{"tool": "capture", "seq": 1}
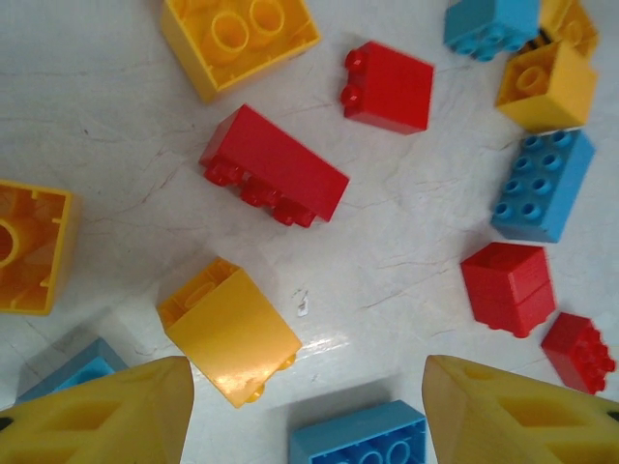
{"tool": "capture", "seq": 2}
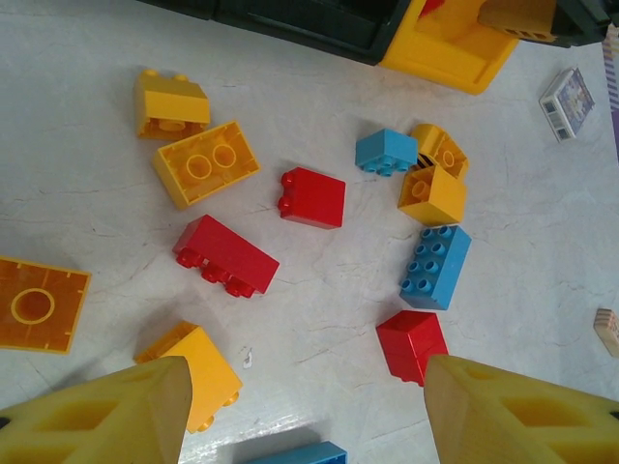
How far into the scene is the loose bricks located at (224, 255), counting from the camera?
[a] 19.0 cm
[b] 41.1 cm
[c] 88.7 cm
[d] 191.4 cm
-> a
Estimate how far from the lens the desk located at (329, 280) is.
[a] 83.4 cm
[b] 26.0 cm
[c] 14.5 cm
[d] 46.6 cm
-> b
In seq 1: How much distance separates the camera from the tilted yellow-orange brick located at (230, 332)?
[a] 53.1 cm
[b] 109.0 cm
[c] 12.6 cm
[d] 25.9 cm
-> c
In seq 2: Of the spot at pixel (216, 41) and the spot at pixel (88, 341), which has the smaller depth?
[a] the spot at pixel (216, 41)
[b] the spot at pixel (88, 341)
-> b
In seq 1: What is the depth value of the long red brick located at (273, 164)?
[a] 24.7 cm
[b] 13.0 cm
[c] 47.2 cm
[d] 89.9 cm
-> b
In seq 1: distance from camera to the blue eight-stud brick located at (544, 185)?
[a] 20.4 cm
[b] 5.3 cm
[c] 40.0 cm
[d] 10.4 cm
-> a
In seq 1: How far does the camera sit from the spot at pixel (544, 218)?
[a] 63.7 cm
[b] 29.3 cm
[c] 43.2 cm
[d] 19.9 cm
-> d
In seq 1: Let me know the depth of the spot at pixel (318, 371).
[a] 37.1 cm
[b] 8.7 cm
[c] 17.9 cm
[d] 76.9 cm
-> c
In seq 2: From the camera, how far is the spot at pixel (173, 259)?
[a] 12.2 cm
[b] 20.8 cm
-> b
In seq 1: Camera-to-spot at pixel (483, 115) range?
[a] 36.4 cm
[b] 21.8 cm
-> b
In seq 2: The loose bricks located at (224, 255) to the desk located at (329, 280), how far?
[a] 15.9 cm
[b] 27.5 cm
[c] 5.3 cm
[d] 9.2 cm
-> d
